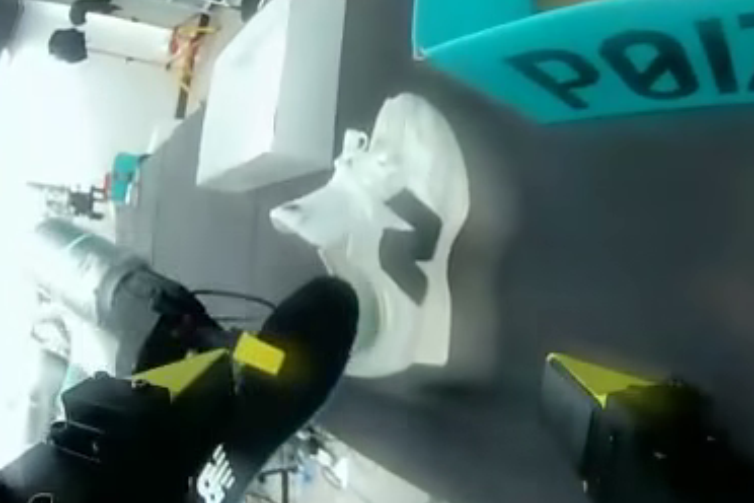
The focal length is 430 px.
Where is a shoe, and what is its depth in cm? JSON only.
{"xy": [398, 222], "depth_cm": 39.2}
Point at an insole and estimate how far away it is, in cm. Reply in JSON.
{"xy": [266, 394], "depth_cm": 31.7}
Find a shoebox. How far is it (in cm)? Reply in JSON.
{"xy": [732, 49], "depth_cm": 16.5}
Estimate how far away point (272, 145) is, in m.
0.55
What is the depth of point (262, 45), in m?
0.69
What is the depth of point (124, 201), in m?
2.58
